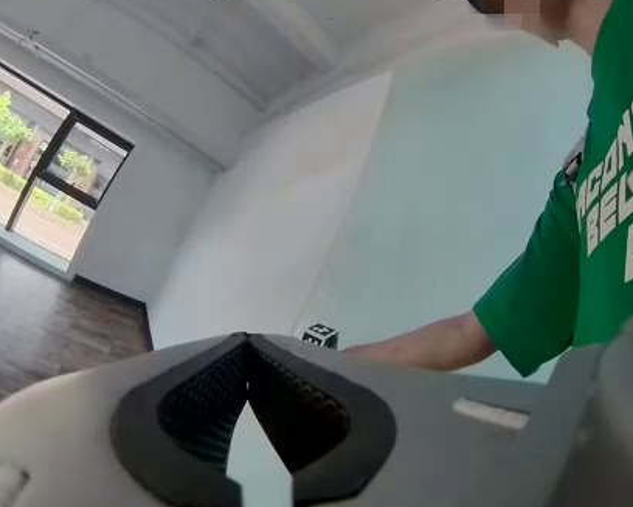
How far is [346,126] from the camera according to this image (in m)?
1.324

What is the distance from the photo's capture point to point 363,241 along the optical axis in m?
0.904

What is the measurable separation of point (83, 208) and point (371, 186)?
2950 mm

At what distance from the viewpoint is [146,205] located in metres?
2.095

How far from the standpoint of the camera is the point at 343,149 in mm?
1242

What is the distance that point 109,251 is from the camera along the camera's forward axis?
1.896m

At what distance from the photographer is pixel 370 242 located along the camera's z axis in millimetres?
888

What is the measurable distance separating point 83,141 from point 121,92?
88.5cm

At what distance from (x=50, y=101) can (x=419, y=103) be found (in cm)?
364.1

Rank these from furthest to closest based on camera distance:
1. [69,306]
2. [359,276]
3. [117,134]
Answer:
[117,134] > [69,306] > [359,276]

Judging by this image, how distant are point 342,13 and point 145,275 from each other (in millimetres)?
3485

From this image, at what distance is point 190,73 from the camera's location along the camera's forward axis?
1.976 m

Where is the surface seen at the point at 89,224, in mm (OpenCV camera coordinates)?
(-2395, -251, 1717)

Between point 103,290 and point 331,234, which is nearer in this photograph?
point 331,234

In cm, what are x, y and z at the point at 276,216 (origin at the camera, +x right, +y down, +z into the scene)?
(-23.1, -22.2, 136.9)

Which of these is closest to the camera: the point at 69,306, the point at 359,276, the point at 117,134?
the point at 359,276

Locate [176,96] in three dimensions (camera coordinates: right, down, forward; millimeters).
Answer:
(-1505, -1790, 1942)

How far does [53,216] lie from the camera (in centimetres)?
153.6

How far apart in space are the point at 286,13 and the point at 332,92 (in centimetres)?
91.5

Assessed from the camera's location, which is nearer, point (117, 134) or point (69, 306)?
point (69, 306)

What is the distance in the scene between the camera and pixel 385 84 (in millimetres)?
1248

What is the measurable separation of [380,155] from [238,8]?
233.4 centimetres
